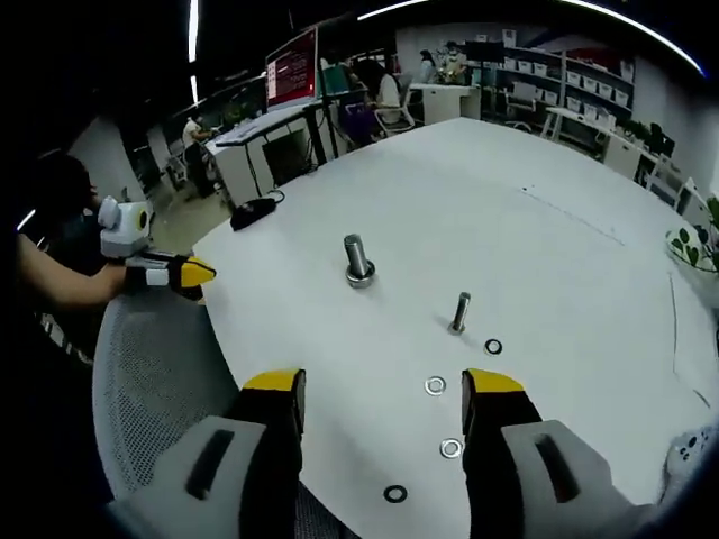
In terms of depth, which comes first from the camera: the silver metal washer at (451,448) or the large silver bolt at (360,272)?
the silver metal washer

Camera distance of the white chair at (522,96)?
2.742 meters

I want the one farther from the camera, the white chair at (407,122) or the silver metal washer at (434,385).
the white chair

